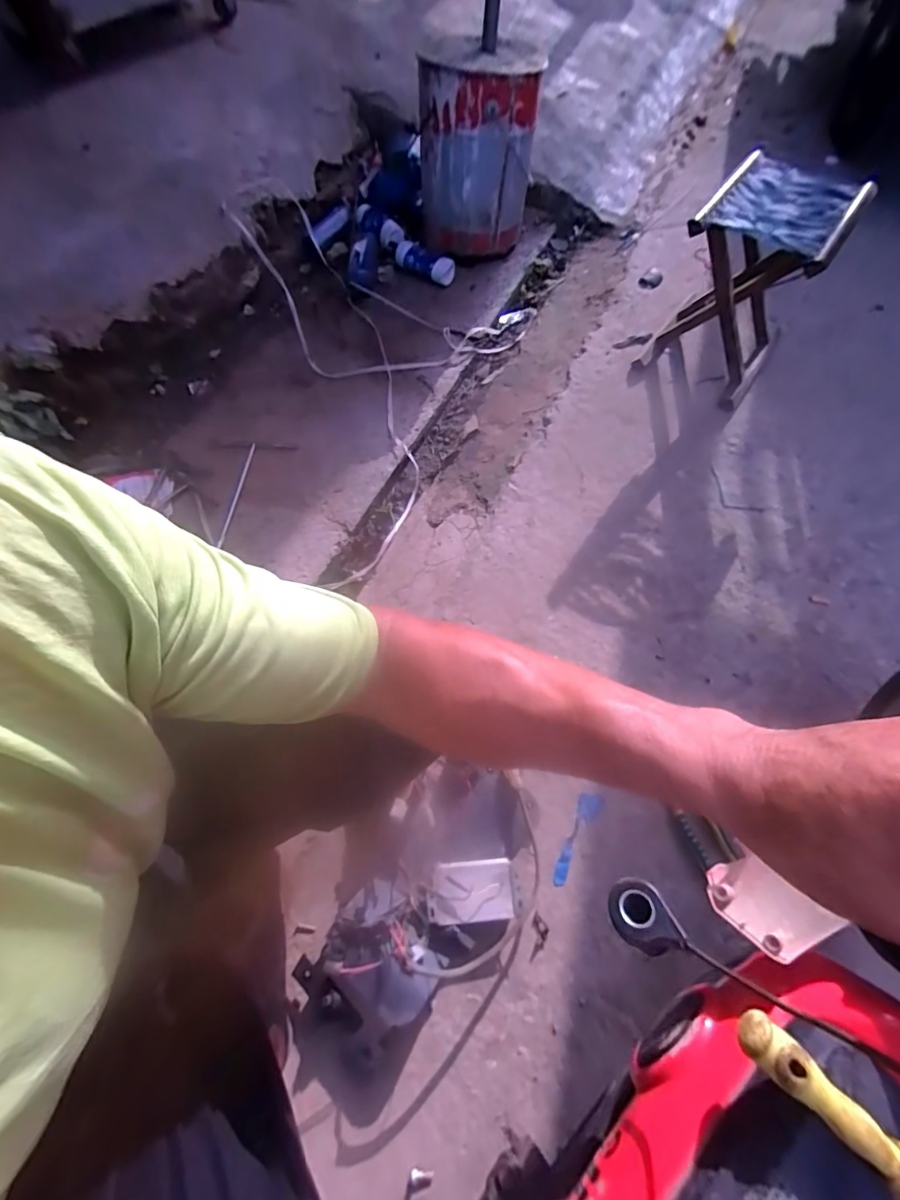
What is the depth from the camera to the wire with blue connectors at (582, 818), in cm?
67.5
